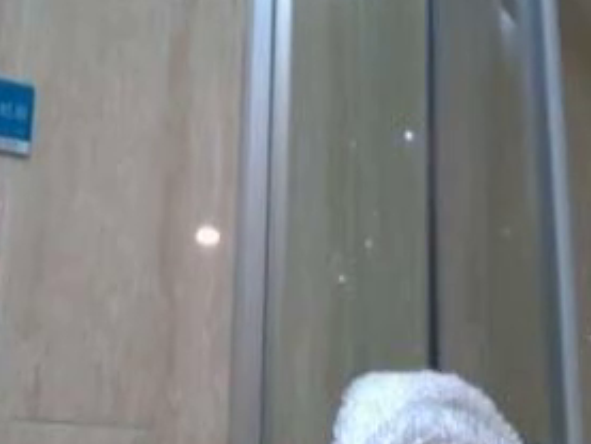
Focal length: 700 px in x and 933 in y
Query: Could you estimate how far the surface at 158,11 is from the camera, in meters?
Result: 0.847 m
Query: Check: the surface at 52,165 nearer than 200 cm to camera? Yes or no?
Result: yes
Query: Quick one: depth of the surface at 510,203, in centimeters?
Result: 41.9 cm
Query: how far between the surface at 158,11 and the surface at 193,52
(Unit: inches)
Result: 2.1 in
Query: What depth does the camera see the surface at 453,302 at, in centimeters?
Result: 43.4 cm
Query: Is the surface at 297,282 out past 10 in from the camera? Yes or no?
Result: yes
